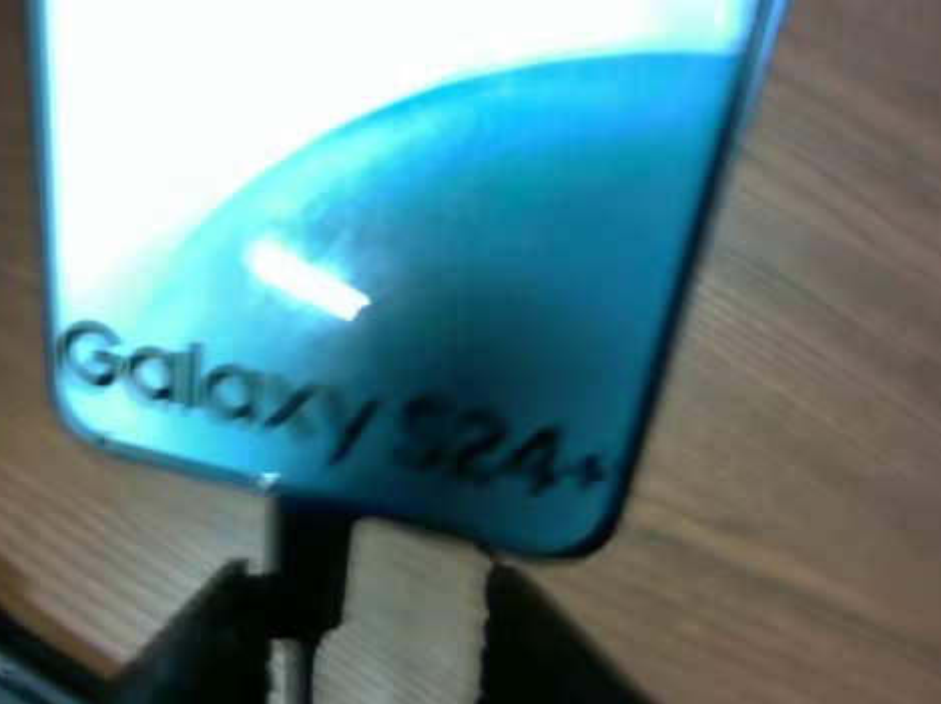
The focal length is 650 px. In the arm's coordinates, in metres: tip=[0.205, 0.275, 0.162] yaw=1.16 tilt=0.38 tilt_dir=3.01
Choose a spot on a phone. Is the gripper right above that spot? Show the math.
Phone: at (378, 191)
Where the gripper would land: (436, 419)
Offset right in the image ≈ 0.002 m
Offset up in the image ≈ 0.054 m
Image right, in the arm's axes = (cos(yaw), sin(yaw)) = (cos(1.16), sin(1.16)) = (0.399, 0.917)
Image up, in the arm's axes = (-sin(yaw), cos(yaw)) = (-0.917, 0.399)
Move = offset right × image right + offset up × image up = 0.002 × (0.399, 0.917) + 0.054 × (-0.917, 0.399) = (-0.049, 0.023) m
Target = tip + move = (0.205, 0.275) + (-0.049, 0.023) = (0.156, 0.298) m
Distance to move = √((-0.049)² + 0.023²) = 0.054 m
Lined up (within 0.02 m)? 0.054 ≥ 0.02, so no
